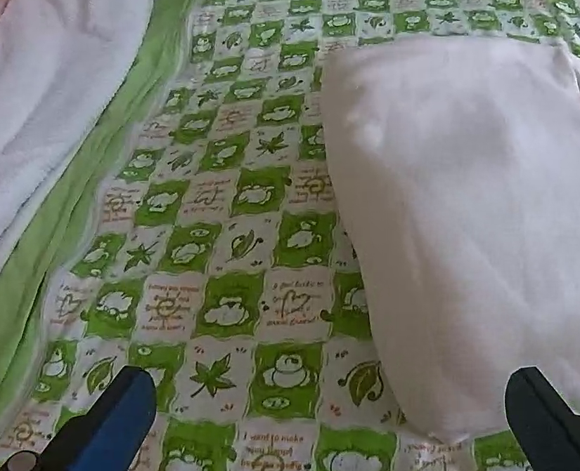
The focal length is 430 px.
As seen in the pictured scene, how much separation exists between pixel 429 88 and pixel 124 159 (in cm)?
27.0

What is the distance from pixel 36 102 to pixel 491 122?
0.473m

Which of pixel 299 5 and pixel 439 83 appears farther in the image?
pixel 299 5

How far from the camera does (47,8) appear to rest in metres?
0.494

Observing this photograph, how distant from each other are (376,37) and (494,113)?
22.3 centimetres

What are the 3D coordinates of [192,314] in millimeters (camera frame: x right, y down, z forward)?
(-60, 48, 261)

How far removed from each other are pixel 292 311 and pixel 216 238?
0.265 ft

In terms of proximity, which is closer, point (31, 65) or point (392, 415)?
point (392, 415)

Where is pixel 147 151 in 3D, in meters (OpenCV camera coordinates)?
(-0.130, -0.077, 0.377)

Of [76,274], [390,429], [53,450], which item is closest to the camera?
[53,450]

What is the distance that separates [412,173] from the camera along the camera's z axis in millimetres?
216

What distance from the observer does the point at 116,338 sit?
25.7cm

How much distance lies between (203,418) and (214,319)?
0.203 feet

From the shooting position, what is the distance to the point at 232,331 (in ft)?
0.815

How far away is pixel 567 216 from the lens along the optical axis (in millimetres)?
199

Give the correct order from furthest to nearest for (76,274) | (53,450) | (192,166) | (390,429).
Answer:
(192,166) → (76,274) → (390,429) → (53,450)

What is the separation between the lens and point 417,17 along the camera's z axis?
419mm

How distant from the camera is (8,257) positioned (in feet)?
1.062

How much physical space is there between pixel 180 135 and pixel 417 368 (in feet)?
0.996

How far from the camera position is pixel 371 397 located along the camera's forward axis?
206 millimetres

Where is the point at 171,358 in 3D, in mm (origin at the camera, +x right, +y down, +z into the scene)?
(-71, 71, 242)

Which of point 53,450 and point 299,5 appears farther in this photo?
point 299,5

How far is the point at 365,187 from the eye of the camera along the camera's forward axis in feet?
0.728
